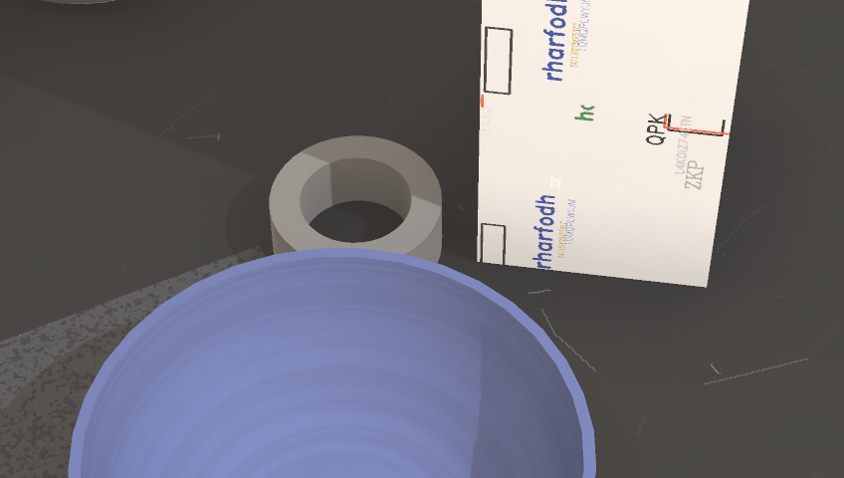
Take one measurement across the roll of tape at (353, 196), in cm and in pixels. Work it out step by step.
Real span ≈ 4.9 cm
Endpoints: (271, 192), (441, 201)
Apparent span = √((441 − 271)² + (201 − 192)²) = 170 px
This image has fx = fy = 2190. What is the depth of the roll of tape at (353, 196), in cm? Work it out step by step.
Distance from the camera = focal length × real span ÷ apparent span = 2190 × 4.9 ÷ 170 = 63.1 cm
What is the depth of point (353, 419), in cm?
59.0
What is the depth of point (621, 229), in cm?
61.2
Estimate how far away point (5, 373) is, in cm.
60.9
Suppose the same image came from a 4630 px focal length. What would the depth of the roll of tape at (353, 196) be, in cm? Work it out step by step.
Distance from the camera = focal length × real span ÷ apparent span = 4630 × 4.9 ÷ 170 = 133.5 cm
